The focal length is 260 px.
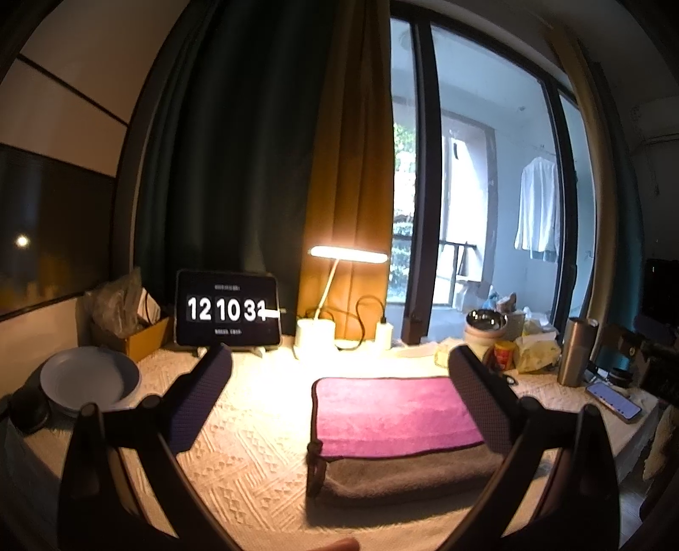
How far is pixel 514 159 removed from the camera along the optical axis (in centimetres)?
184.8

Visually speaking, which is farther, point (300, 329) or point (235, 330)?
point (300, 329)

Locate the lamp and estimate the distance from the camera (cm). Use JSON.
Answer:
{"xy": [314, 335], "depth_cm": 59.2}

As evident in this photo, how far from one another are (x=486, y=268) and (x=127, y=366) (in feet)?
8.708

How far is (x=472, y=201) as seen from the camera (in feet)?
7.705

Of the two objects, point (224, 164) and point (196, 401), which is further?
point (224, 164)

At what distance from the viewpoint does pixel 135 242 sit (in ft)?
1.651

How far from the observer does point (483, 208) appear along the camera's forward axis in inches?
87.83

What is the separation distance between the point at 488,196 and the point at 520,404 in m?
2.675

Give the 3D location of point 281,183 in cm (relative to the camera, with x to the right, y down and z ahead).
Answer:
(-13.9, -22.5, 60.7)

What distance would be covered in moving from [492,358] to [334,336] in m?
0.419

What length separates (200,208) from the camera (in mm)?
575

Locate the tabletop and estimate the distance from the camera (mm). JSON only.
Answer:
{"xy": [255, 428], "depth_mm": 304}

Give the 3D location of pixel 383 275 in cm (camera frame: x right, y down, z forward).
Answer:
(11.5, 0.3, 64.7)

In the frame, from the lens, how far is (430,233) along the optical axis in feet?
2.539

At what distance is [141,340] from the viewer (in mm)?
390

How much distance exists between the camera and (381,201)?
60.4cm

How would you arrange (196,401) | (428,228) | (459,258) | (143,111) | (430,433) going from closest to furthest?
(196,401)
(430,433)
(143,111)
(428,228)
(459,258)

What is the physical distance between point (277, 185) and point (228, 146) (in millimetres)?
169

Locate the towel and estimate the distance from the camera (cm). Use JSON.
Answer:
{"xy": [391, 411], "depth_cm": 37.2}
